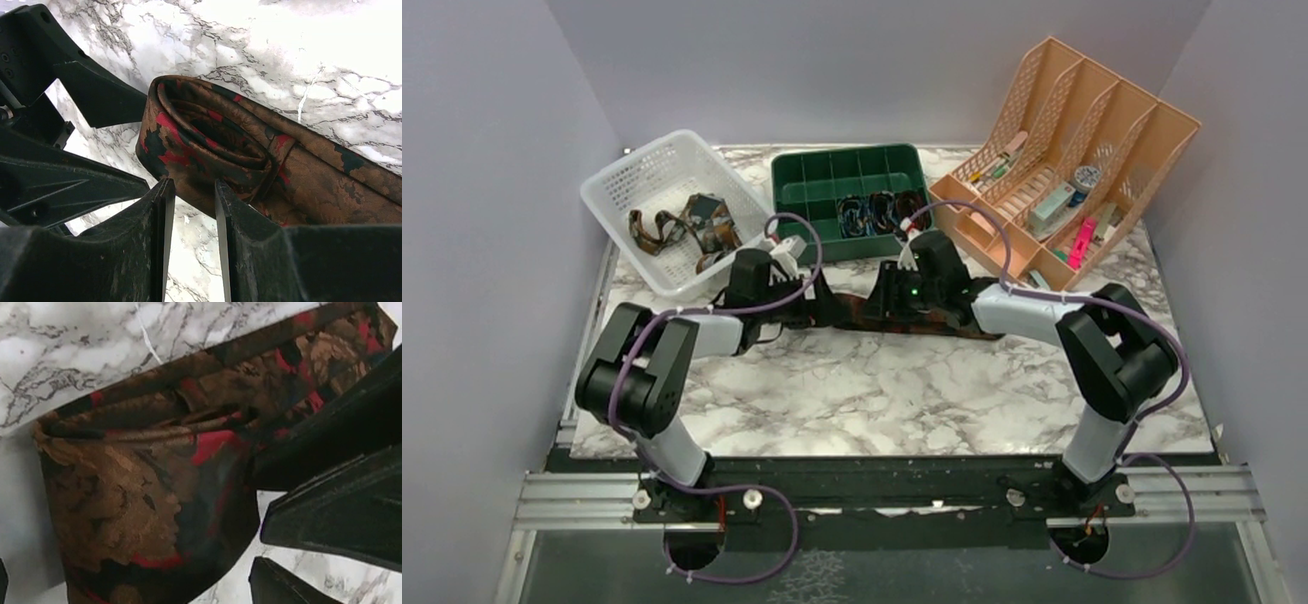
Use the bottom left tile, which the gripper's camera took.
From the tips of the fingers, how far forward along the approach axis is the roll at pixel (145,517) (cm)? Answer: 0.8 cm forward.
